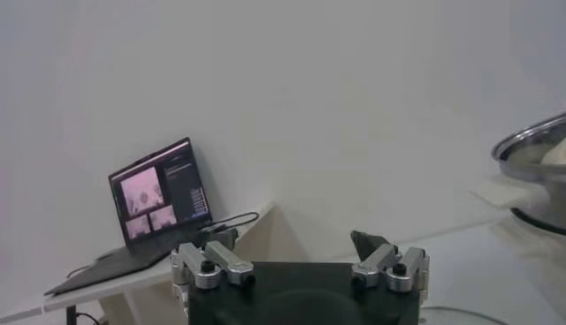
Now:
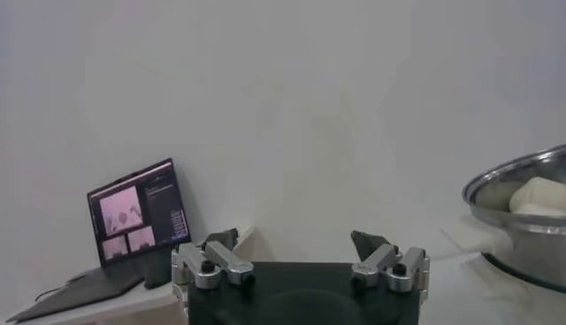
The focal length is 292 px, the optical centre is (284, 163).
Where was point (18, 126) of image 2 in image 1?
[39, 113]
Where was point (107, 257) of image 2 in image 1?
[131, 236]
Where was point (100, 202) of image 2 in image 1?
[121, 184]
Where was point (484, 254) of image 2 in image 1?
[515, 213]
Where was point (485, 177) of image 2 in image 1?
[517, 136]
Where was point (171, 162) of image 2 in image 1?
[188, 142]
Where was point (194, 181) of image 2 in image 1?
[211, 159]
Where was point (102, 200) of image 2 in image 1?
[123, 182]
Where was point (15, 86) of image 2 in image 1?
[34, 73]
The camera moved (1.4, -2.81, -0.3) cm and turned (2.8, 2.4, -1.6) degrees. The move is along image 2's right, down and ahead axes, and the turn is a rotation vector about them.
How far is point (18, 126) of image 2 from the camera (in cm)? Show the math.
Match in image 1: (39, 113)
Lens distortion: small
Without the rotation = (39, 113) rotated by (-2.8, -2.4, 1.6) degrees = (21, 119)
Disparity in y = 119 - 126 = -7 px, too small to triangulate
Depth ~ 107.0 cm
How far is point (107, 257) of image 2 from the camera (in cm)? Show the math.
Match in image 1: (131, 236)
Lens distortion: small
Without the rotation = (131, 236) rotated by (-2.8, -2.4, 1.6) degrees = (111, 249)
Disparity in y = 249 - 257 = -8 px, too small to triangulate
Depth ~ 94.5 cm
